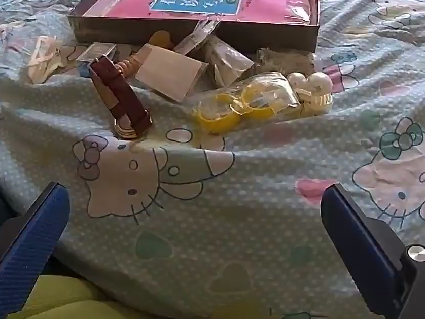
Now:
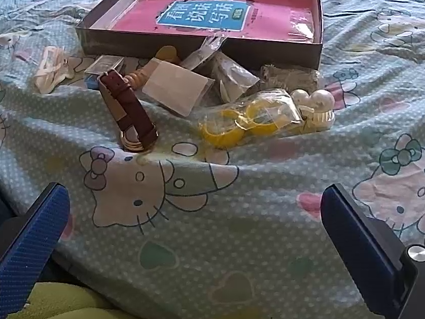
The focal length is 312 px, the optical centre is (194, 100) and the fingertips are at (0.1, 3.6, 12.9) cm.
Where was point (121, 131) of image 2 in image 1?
[115, 118]
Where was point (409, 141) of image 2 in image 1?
[410, 125]
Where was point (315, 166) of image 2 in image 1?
[313, 151]
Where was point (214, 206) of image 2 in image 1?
[209, 194]
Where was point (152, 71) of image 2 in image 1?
[145, 57]
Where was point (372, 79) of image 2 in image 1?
[370, 62]
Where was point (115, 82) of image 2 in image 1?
[105, 69]
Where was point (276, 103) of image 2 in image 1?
[272, 87]
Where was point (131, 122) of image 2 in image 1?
[124, 110]
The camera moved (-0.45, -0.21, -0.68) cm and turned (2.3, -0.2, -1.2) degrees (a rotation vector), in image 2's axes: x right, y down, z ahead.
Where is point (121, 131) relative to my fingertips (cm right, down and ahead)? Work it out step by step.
Same point in image 1: (115, 118)
Lens distortion: small
Corrected for the turn = (115, 118) rotated by (-2.3, 0.2, 1.2) degrees = (115, 129)
Parallax in x = 115 - 121 = -6 px, too small to triangulate
Depth ~ 28.4 cm
Right of the camera ~ -6.8 cm
Down from the camera ~ 2.8 cm
Offset = (right, down, depth) - fingertips = (-6.8, 2.8, 28.4) - (0.1, 3.6, 12.9) = (-6.9, -0.8, 15.5) cm
Between the fingers? no
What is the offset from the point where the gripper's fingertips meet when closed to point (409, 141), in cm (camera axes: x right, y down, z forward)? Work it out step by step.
Same point in image 1: (410, 125)
Lens distortion: too large to triangulate
Depth ~ 22.8 cm
Right of the camera ~ 19.1 cm
Down from the camera ~ 3.7 cm
Offset = (right, down, depth) - fingertips = (19.1, 3.7, 22.8) - (0.1, 3.6, 12.9) = (19.0, 0.1, 9.9) cm
Between the fingers? no
